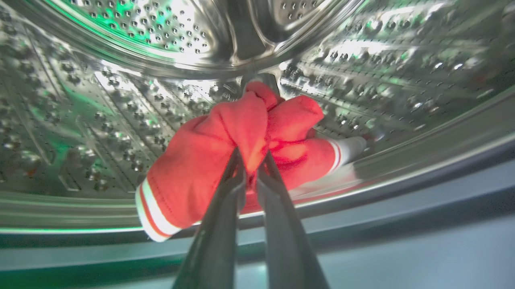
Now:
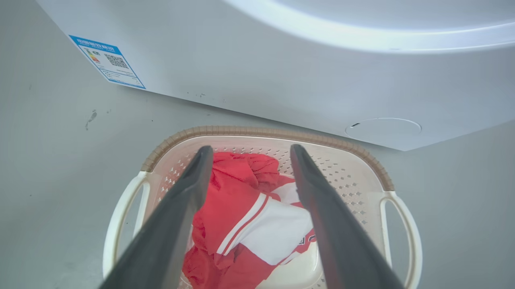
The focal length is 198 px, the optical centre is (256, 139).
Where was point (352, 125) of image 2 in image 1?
out of view
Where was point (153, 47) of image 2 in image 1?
out of view
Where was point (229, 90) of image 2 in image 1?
out of view
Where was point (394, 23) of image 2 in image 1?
out of view
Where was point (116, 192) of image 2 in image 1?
out of view
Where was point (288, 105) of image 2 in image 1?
out of view
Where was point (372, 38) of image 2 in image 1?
out of view
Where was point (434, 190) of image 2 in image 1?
out of view
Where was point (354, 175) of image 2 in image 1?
out of view
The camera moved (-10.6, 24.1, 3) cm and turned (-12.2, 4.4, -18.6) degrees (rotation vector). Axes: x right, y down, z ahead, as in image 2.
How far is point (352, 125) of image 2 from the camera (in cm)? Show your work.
In image 1: out of view, so can't triangulate
Depth ~ 34.6 cm
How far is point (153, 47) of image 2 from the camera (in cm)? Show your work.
In image 1: out of view, so can't triangulate
Depth ~ 24.9 cm
